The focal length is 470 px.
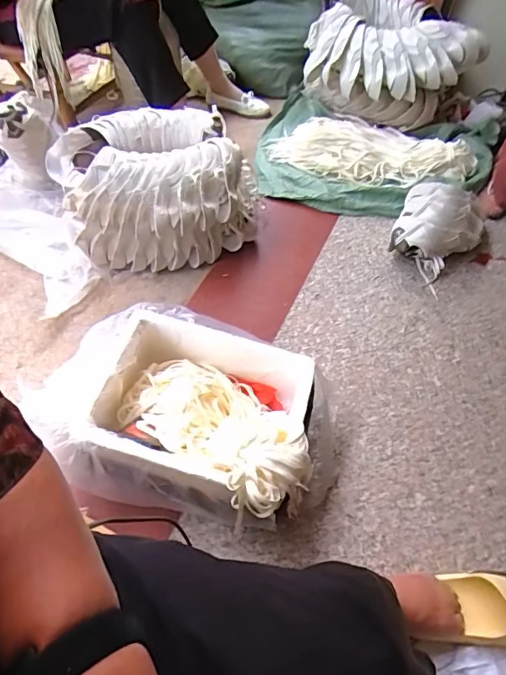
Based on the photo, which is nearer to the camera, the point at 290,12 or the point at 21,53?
the point at 290,12

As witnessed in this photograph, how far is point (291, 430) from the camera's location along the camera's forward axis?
0.742 m

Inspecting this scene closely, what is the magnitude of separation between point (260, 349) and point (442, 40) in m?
1.010

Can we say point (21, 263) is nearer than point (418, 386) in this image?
No

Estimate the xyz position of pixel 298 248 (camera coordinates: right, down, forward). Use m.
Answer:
(0.116, -0.229, 1.182)

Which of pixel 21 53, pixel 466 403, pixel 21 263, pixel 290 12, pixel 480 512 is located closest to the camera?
pixel 480 512

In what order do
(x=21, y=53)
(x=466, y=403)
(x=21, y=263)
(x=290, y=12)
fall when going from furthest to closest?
1. (x=21, y=53)
2. (x=290, y=12)
3. (x=21, y=263)
4. (x=466, y=403)

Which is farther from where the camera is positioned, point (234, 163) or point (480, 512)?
point (234, 163)

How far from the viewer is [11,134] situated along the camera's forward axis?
1241mm

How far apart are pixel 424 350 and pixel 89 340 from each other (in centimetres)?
70.7

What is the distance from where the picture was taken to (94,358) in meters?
0.803

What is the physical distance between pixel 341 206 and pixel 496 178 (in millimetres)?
423

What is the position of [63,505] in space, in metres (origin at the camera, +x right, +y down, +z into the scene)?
(-0.115, 0.102, 0.290)

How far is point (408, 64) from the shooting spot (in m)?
1.202

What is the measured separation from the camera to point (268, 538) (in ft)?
2.675

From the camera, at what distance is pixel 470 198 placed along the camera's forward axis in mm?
1142

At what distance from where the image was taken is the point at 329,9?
1207mm

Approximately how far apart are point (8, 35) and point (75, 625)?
78.57 inches

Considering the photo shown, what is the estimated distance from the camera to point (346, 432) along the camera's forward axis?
3.037ft

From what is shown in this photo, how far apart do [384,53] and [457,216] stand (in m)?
0.516

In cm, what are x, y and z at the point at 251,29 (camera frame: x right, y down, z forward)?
(-0.5, -104.5, 154.6)

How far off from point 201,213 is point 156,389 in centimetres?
41.9

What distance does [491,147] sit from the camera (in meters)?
1.347
